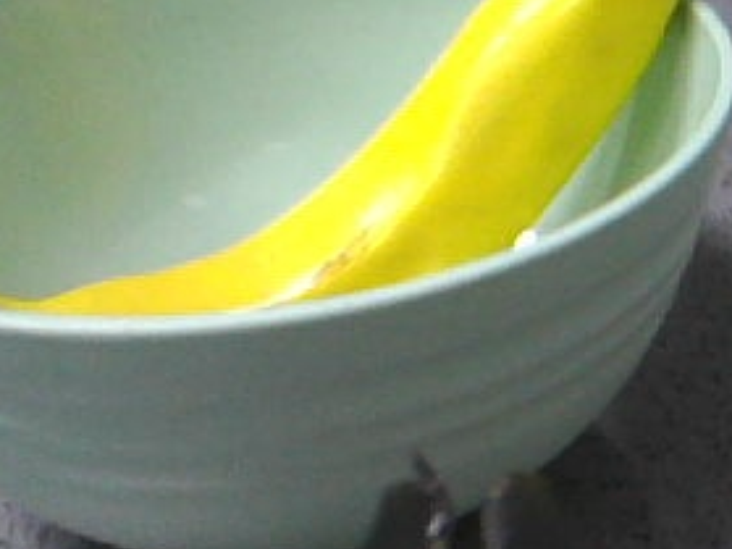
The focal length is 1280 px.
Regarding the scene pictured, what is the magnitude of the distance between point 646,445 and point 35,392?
0.156 meters

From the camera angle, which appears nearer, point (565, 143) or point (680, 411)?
point (565, 143)

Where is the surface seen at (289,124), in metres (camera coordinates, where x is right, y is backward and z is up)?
(-0.021, -0.364, 0.042)

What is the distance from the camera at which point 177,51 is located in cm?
35.6

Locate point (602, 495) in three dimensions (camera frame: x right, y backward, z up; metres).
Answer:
(0.053, -0.289, -0.050)

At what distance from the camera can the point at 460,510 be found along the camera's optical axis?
0.104 metres

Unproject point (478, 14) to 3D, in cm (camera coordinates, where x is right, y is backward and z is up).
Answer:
(2.6, -29.2, 6.0)

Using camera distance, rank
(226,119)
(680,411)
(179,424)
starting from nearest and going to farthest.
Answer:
1. (179,424)
2. (680,411)
3. (226,119)

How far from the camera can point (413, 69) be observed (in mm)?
354

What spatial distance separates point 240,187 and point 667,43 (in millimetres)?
132

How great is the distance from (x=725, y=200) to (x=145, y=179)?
0.177 metres

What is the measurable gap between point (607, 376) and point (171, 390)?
0.279 feet

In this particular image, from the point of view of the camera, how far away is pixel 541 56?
0.916ft

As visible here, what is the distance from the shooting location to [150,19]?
353 mm

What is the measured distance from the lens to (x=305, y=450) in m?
0.209

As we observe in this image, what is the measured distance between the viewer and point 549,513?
103 millimetres

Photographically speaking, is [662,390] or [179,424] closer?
[179,424]

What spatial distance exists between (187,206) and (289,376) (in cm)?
17.2

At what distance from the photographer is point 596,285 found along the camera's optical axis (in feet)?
0.692

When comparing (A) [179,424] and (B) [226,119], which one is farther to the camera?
(B) [226,119]

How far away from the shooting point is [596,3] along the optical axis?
27.6 cm

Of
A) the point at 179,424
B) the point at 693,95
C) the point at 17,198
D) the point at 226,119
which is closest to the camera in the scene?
the point at 179,424

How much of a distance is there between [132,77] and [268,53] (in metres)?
0.038
